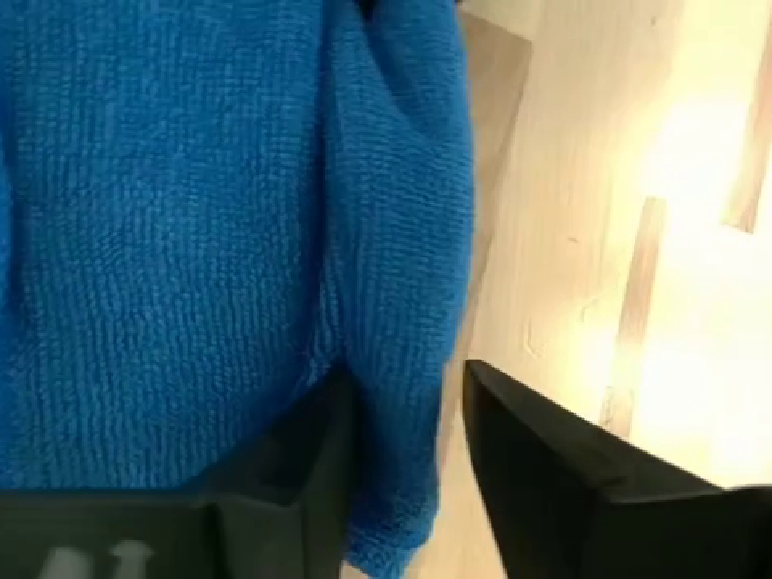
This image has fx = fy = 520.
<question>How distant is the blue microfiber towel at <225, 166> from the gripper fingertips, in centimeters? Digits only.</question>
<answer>5.7</answer>
